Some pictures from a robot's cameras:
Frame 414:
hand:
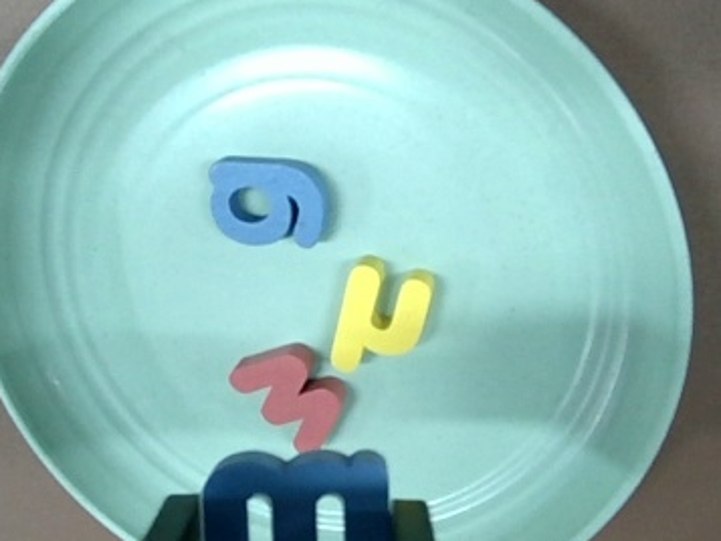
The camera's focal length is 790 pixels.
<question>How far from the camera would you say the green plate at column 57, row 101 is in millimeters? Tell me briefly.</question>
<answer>Roughly 215 mm.</answer>
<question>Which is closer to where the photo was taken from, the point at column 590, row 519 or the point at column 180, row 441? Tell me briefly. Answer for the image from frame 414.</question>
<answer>The point at column 590, row 519 is nearer.</answer>
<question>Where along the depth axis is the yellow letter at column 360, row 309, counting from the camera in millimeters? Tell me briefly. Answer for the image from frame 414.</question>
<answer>Around 219 mm.</answer>
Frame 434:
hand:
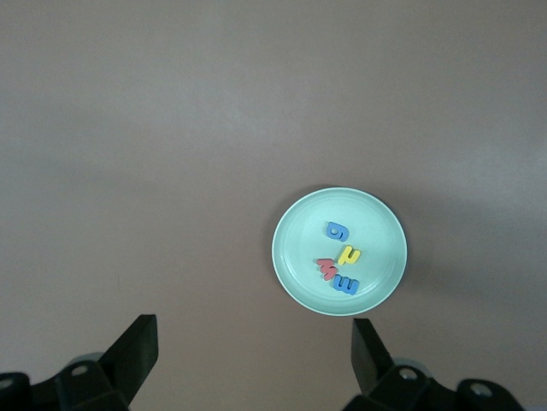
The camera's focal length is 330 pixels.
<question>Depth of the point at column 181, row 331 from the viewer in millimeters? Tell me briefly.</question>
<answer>I'd say 581 mm.</answer>
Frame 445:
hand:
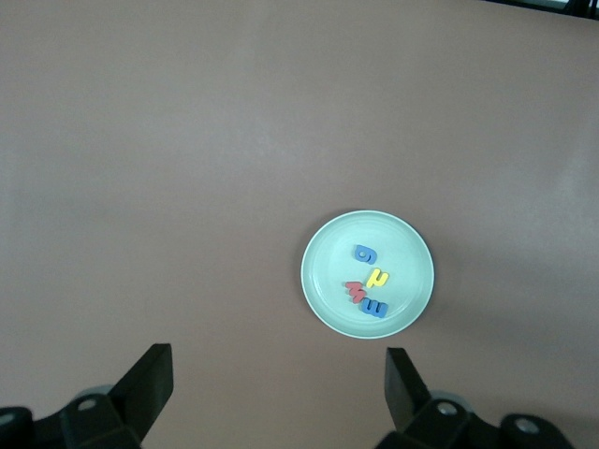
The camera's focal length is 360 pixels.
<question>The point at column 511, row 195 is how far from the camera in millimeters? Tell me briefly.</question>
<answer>The camera is 538 mm from the point at column 511, row 195.</answer>
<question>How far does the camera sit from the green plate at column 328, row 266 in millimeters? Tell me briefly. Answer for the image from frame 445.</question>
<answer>579 mm.</answer>
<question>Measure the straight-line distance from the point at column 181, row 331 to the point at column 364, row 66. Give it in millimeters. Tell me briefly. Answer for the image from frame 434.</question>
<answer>Roughly 524 mm in a straight line.</answer>
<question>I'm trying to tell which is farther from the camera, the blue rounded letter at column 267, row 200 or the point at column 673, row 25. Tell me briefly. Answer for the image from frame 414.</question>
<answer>The blue rounded letter at column 267, row 200 is farther.</answer>
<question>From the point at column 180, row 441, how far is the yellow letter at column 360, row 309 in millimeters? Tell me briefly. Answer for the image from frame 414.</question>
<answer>About 82 mm apart.</answer>
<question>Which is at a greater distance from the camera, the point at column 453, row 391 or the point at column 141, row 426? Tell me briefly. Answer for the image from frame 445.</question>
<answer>That would be the point at column 453, row 391.</answer>
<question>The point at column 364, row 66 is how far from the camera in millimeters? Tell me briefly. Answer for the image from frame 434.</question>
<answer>474 mm, roughly.</answer>
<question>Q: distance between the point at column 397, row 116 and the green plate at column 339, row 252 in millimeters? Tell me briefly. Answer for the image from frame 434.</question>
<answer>About 219 mm apart.</answer>
